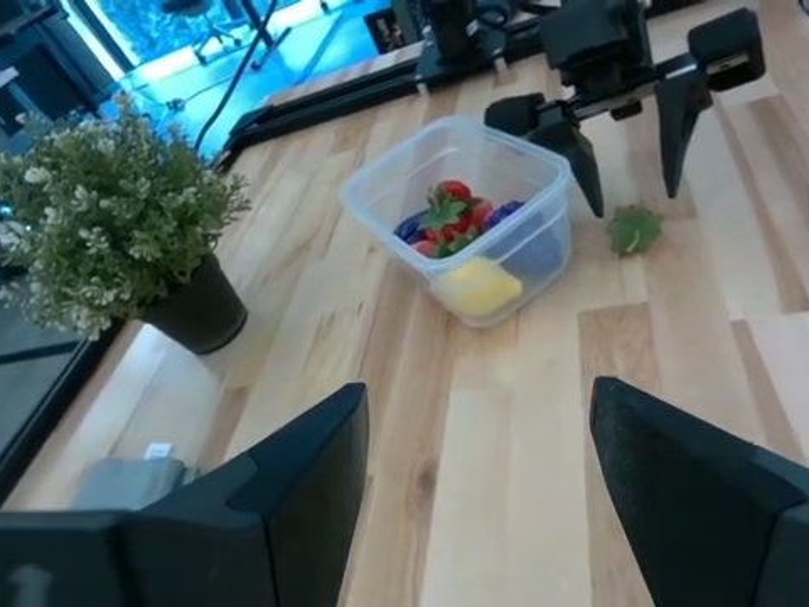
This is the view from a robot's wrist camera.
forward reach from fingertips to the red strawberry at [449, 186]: 14.0 inches
